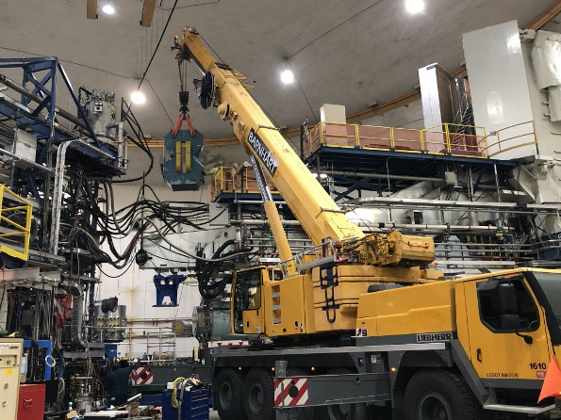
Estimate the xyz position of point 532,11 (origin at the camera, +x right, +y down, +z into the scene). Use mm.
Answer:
(9876, -7791, 20268)

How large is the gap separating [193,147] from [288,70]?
10305 millimetres

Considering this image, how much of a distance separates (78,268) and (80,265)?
99 cm

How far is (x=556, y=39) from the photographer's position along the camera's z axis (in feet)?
61.1

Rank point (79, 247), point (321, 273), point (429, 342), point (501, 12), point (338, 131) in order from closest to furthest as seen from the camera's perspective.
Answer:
point (429, 342) < point (321, 273) < point (79, 247) < point (338, 131) < point (501, 12)

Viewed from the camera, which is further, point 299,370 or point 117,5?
point 117,5

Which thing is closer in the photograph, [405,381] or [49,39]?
[405,381]

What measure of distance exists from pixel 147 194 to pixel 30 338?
69.2 ft

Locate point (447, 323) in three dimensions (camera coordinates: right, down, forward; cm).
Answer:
(207, 141, 640)

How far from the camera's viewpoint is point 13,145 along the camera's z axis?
10296 millimetres

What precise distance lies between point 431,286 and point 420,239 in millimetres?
1591

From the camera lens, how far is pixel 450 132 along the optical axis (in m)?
19.3

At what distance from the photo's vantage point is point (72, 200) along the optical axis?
13003 mm

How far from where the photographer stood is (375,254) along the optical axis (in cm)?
797

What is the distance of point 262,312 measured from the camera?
10.1m

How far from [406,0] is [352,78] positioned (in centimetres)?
578

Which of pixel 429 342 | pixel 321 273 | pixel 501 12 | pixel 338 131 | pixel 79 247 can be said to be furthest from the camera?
pixel 501 12

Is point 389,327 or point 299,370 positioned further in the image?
point 299,370

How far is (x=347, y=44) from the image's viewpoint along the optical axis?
2146 centimetres

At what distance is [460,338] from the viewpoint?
6.22 metres

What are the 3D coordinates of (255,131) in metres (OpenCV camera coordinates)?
(-0.54, -1.71, 11.10)

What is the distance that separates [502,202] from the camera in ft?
55.3

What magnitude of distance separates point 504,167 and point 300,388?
14423mm
